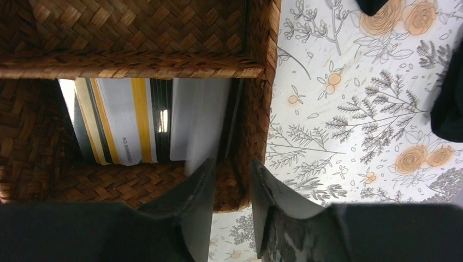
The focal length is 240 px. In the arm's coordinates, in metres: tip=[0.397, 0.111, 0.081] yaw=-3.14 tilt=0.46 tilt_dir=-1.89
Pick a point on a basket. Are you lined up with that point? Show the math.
Basket: pixel (164, 39)
Where the gripper would land: (222, 124)
Offset right in the image ≈ -0.041 m
Offset up in the image ≈ 0.069 m
Image right, in the arm's axes = (cos(yaw), sin(yaw)) = (cos(-3.14), sin(-3.14)) = (-1.000, -0.002)
Image up, in the arm's axes = (-sin(yaw), cos(yaw)) = (0.002, -1.000)
Move = offset right × image right + offset up × image up = -0.041 × (-1.000, -0.002) + 0.069 × (0.002, -1.000) = (0.041, -0.069) m
Target = tip + move = (0.397, 0.111) + (0.041, -0.069) = (0.438, 0.042) m
Length of the move = √(0.041² + (-0.069)²) = 0.080 m
Lined up (within 0.02 m)? 0.080 ≥ 0.02, so no
